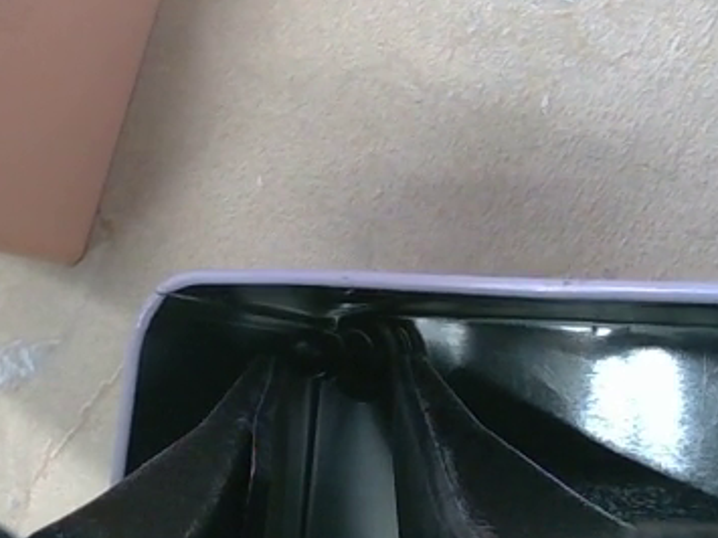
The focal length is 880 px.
Q1. please estimate depth for pixel (x=694, y=504)
A. 33 millimeters
B. 126 millimeters
C. 65 millimeters
A1. B.

Q2. What distance separates pixel (x=425, y=31) from the camera?
A. 325 millimeters
B. 89 millimeters
C. 170 millimeters
A2. C.

Q3. Pixel (x=583, y=168) from pixel (x=344, y=381), distance?
A. 55 millimeters
B. 36 millimeters
A3. A.

Q4. Pixel (x=336, y=7) vs pixel (x=583, y=168), which is nearer the lens?
A. pixel (x=583, y=168)
B. pixel (x=336, y=7)
A4. A.

Q5. What's the range from the camera to pixel (x=638, y=172)?
A. 143 millimeters
B. 75 millimeters
A5. A.

